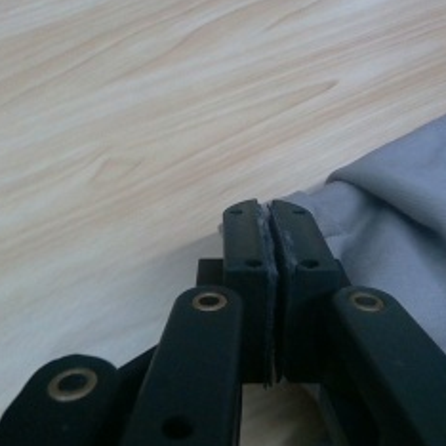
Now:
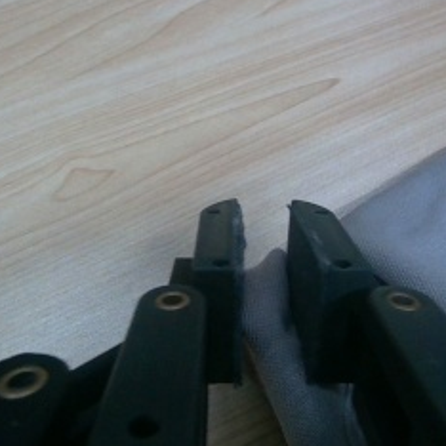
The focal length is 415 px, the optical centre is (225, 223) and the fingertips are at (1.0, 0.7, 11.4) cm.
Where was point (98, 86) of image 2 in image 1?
[125, 92]
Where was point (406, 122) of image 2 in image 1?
[397, 115]
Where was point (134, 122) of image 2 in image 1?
[158, 121]
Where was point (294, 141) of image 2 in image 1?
[299, 133]
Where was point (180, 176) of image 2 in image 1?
[200, 163]
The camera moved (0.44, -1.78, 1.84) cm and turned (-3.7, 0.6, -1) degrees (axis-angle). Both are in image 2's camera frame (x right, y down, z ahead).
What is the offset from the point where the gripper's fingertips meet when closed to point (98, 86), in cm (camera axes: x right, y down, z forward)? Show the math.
Same point in image 1: (125, 92)
Lens distortion: small
Without the rotation = (125, 92) rotated by (3.7, -0.6, 1) degrees = (121, 60)
Disparity in y = 60 - 86 = -26 px
Pixels from centre = 60 - 223 = -163 px
Depth = (focal length × move down - pixels from centre × move ahead) / disparity = (415 × (-1.78) - (-163) × 1.84) / (-26) = (-738.7 - (-299.92)) / (-26) = -438.78 / (-26) = 16.9 cm
Right of the camera = (x - centre x) × depth / focal length = (98 - 225) × 16.9 / 415 = -5.2 cm
Down from the camera = (y - centre y) × depth / focal length = (86 - 223) × 16.9 / 415 = -5.6 cm
From the fingertips = (right, down, depth) - fingertips = (-5.2, -5.6, 16.9) - (1.0, 0.7, 11.4) = (-6.2, -6.3, 5.5) cm
Is that point where the fingertips would close? no
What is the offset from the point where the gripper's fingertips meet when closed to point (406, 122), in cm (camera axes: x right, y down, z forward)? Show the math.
Same point in image 1: (397, 115)
Lens distortion: small
Without the rotation = (397, 115) rotated by (3.7, -0.6, 1) degrees = (397, 89)
Disparity in y = 89 - 122 = -33 px
Pixels from centre = 89 - 223 = -134 px
Depth = (focal length × move down - pixels from centre × move ahead) / disparity = (415 × (-1.78) - (-134) × 1.84) / (-33) = (-738.7 - (-246.56)) / (-33) = -492.14 / (-33) = 14.9 cm
Right of the camera = (x - centre x) × depth / focal length = (406 - 225) × 14.9 / 415 = 6.5 cm
Down from the camera = (y - centre y) × depth / focal length = (122 - 223) × 14.9 / 415 = -3.6 cm
From the fingertips = (right, down, depth) - fingertips = (6.5, -3.6, 14.9) - (1.0, 0.7, 11.4) = (5.5, -4.3, 3.5) cm
Is that point where the fingertips would close? no
